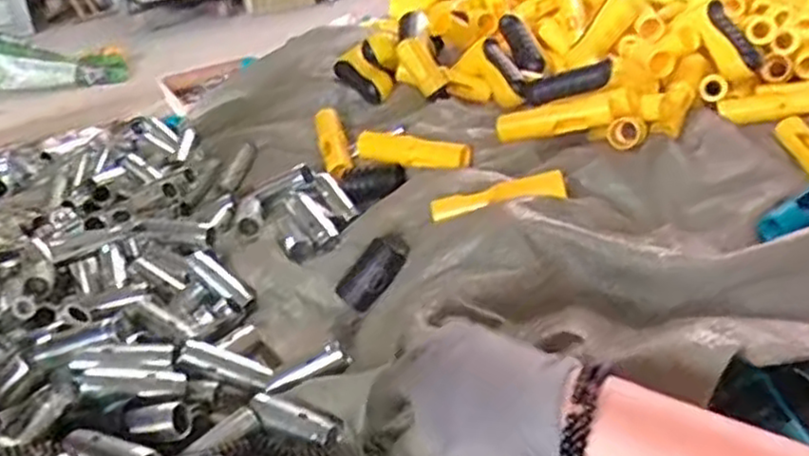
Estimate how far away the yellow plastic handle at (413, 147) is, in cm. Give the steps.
Opposite edges: (355, 142), (470, 161)
Actual size ≈ 12.3 cm
Size in pixels = √((470 - 355)² + (161 - 142)²) = 117 px
Focal length ≈ 730 px
Distance from the camera = focal length · actual size / size in pixels = 730 · 12.3 / 117 = 76.7 cm
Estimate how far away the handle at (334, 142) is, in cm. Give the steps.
Opposite edges: (321, 109), (344, 174)
Actual size ≈ 7.9 cm
Size in pixels = √((344 - 321)² + (174 - 109)²) = 69 px
Distance from the camera = focal length · actual size / size in pixels = 730 · 7.9 / 69 = 83.6 cm
